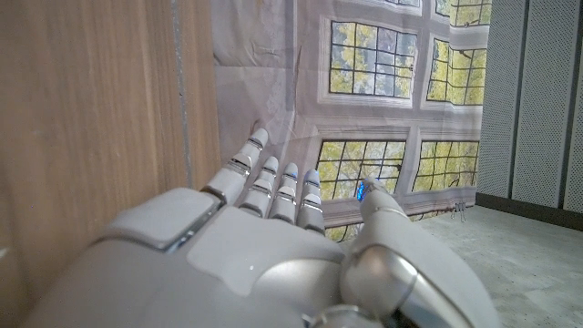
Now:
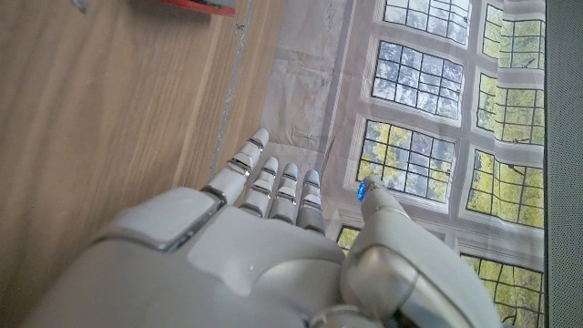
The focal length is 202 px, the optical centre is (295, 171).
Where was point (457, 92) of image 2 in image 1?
out of view
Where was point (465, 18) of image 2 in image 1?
out of view
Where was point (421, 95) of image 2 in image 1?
out of view
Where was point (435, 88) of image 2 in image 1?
out of view
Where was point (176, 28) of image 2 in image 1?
out of view
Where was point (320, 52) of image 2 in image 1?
out of view
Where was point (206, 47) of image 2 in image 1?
out of view
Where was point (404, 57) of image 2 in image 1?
out of view
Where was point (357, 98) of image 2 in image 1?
out of view
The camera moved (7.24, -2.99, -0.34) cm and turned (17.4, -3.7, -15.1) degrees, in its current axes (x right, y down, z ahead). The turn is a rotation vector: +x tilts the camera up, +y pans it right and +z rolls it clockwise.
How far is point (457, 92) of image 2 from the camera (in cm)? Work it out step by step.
Same point in image 1: out of view, so can't triangulate
Depth by eye: about 60.3 cm
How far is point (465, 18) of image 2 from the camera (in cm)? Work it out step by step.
Same point in image 1: out of view, so can't triangulate
Depth by eye: about 63.3 cm
